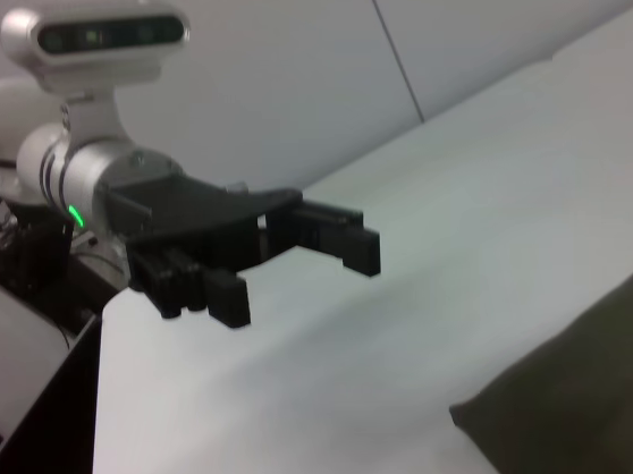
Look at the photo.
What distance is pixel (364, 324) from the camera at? About 0.50 m.
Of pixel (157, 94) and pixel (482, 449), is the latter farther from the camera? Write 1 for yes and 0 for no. 0
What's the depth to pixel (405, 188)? The camera is 0.68 m from pixel (405, 188).
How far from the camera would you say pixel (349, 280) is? 0.57 m, roughly.
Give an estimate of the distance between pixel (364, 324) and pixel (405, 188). 0.22 m or so.
